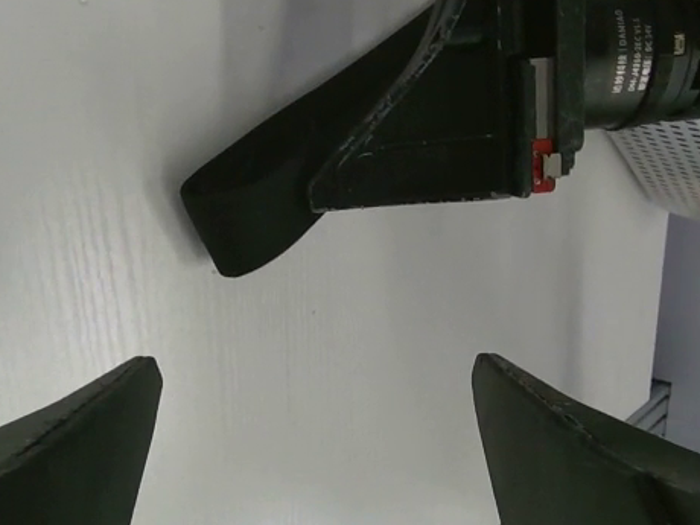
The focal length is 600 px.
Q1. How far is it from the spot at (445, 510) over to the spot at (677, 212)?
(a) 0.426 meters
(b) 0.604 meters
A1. (a)

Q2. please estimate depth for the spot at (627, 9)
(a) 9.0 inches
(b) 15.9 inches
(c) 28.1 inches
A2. (a)

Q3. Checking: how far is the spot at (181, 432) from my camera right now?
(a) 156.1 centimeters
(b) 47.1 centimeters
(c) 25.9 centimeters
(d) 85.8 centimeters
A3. (c)

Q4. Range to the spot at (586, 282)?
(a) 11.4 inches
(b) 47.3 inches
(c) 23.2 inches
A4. (c)

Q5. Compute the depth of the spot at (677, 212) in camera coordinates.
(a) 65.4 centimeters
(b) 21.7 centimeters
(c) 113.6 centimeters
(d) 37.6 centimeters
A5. (a)

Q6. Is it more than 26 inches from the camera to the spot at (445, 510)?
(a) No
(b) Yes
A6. (a)

